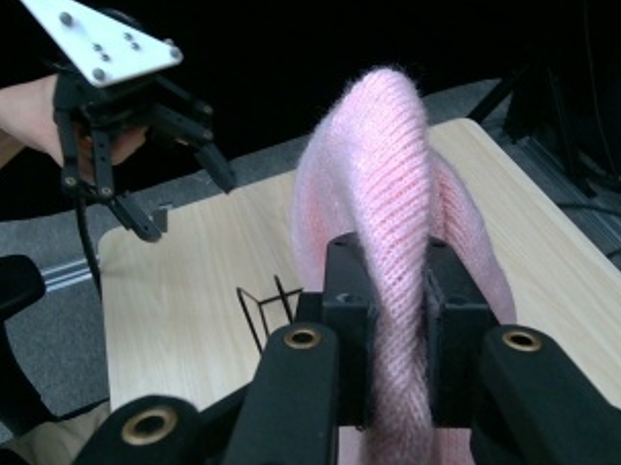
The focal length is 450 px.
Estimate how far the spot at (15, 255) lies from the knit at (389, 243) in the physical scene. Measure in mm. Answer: 630
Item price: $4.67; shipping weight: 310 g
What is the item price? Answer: $4.67
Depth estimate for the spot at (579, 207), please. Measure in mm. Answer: 1397
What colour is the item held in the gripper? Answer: Light pink.
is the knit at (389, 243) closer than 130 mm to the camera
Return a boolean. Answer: true
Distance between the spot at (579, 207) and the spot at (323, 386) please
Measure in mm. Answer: 1604
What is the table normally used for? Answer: It is used for putting things on or working at.
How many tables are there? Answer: There is one table.
